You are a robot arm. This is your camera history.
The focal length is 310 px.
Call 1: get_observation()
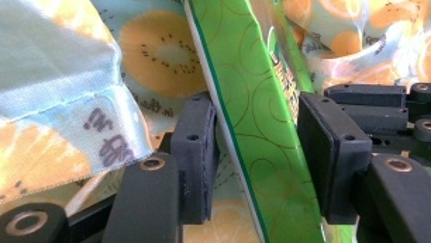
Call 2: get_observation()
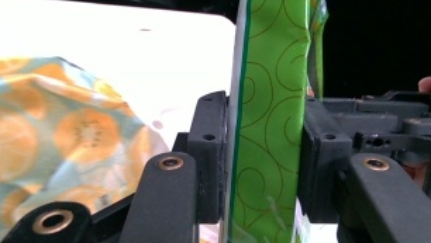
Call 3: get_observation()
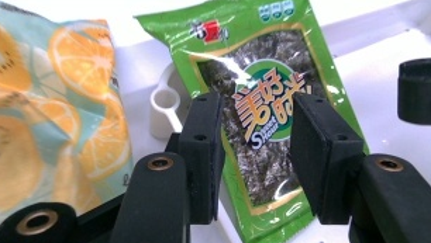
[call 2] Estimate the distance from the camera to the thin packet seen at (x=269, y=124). 8.9 cm
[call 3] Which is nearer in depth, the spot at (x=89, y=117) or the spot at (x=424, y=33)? the spot at (x=89, y=117)
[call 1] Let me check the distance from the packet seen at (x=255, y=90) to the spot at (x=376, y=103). 9.4 cm
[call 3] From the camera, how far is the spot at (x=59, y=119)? 16.3 cm
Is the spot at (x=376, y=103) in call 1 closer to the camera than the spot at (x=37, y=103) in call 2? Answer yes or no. yes
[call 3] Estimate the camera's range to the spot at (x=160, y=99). 17.3 cm
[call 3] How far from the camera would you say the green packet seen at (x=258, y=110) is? 18.0 cm
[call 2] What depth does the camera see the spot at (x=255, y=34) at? 8.9 cm
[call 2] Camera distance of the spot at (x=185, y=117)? 34.4 cm
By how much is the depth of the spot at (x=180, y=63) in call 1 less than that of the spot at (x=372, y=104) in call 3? 11.1 cm
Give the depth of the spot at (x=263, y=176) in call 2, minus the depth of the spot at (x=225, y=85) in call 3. -8.3 cm
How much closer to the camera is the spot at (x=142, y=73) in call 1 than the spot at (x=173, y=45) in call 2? 33.7 cm
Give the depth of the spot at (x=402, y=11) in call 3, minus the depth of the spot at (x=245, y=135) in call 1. 19.7 cm
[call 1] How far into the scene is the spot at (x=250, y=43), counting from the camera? 8.8 cm
